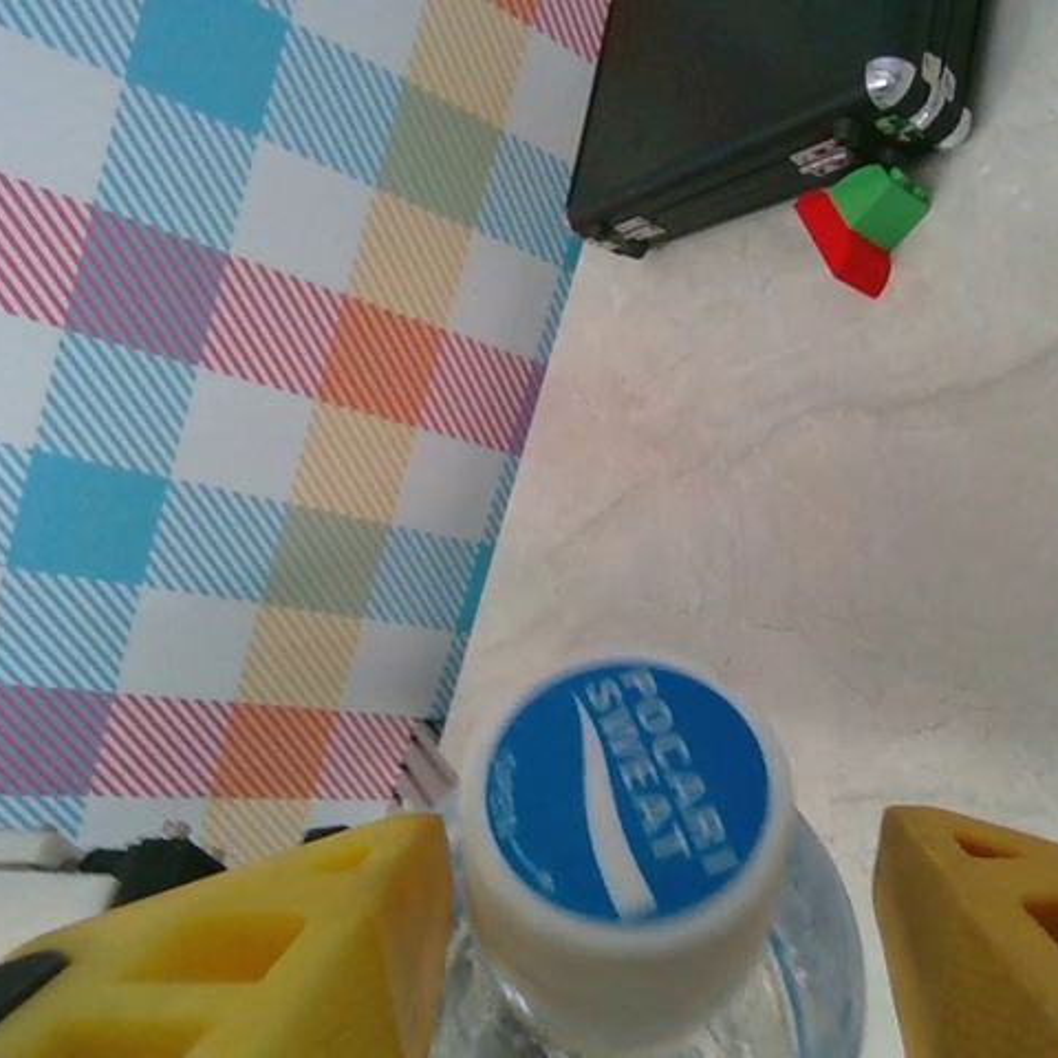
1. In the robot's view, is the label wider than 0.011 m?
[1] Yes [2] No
1
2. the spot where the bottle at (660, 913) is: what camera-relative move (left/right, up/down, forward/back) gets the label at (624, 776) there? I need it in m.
0.003 m right, 0.010 m down, 0.008 m back.
